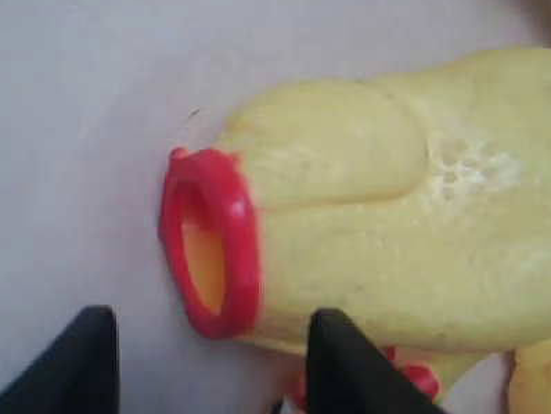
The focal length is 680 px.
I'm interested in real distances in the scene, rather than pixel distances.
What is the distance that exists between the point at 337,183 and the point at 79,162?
0.069m

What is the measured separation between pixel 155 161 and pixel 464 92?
0.283 ft

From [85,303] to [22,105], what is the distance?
57 millimetres

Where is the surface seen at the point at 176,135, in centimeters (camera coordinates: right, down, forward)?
(-2.9, -2.1, 19.6)

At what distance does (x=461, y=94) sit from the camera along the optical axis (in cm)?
18.6

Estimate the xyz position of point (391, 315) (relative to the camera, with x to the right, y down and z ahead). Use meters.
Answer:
(0.028, 0.027, 0.175)

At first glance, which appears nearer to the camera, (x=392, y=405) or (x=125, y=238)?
(x=392, y=405)

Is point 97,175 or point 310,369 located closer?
point 310,369

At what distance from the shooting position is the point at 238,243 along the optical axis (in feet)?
0.523

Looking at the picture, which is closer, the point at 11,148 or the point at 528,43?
the point at 11,148

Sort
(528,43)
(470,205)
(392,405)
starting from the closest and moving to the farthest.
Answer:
(392,405) → (470,205) → (528,43)

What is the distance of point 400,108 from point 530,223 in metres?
0.044

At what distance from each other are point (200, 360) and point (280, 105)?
0.286 ft

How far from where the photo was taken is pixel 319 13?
22.1 cm

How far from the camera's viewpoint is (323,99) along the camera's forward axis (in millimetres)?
175

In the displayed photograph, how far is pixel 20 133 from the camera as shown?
0.551 ft

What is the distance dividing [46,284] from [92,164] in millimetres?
34

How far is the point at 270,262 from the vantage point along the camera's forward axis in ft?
0.536

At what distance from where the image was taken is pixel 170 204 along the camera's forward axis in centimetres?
18.8

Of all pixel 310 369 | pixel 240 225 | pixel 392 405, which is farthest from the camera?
pixel 240 225

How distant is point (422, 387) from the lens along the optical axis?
8.92 inches

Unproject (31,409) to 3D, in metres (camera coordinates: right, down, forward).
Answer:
(-0.029, 0.024, 0.081)

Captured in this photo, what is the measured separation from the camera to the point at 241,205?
16.0cm
